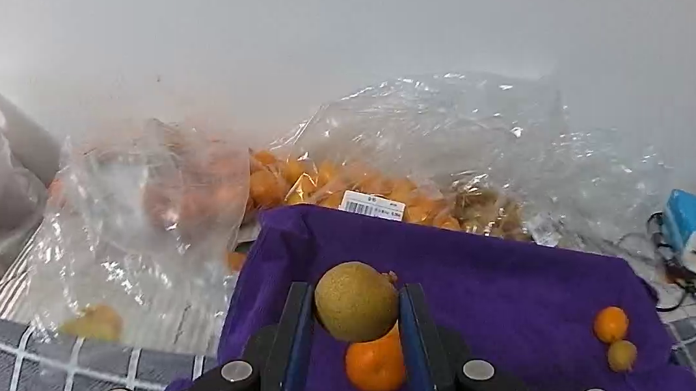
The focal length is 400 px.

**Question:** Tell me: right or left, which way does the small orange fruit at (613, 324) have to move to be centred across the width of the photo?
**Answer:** left

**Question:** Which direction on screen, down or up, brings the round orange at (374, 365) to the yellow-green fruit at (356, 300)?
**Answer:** up

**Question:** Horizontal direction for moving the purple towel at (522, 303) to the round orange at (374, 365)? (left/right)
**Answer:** left

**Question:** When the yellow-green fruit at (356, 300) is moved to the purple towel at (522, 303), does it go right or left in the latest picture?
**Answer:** right

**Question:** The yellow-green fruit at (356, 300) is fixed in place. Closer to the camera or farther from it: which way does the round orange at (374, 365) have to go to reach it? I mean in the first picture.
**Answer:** closer

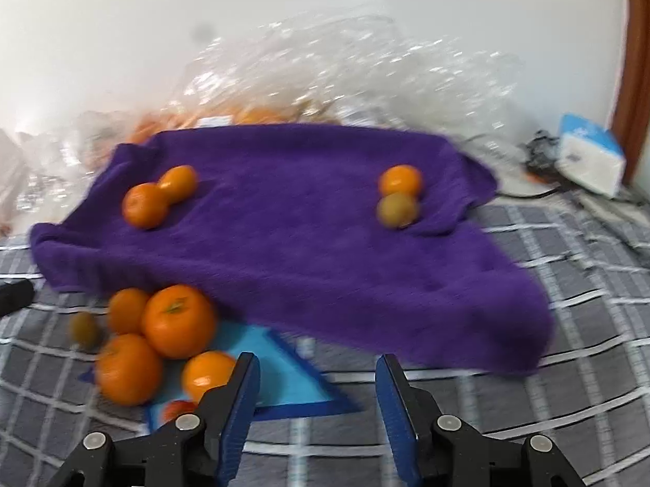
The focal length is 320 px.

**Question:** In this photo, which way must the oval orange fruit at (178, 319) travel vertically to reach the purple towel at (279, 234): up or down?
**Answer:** up

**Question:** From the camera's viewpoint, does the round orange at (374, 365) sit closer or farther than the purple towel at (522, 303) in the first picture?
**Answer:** closer

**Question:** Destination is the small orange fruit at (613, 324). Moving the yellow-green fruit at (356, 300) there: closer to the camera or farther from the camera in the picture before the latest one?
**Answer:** farther

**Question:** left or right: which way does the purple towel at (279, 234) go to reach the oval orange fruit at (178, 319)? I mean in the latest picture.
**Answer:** left

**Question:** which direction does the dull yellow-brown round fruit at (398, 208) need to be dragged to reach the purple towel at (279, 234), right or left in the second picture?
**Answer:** left

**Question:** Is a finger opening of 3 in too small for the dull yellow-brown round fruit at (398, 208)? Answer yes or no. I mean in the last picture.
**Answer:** No.

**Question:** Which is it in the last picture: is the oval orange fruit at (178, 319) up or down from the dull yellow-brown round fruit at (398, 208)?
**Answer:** down

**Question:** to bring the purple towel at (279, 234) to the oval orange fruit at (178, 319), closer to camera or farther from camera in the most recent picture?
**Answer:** closer

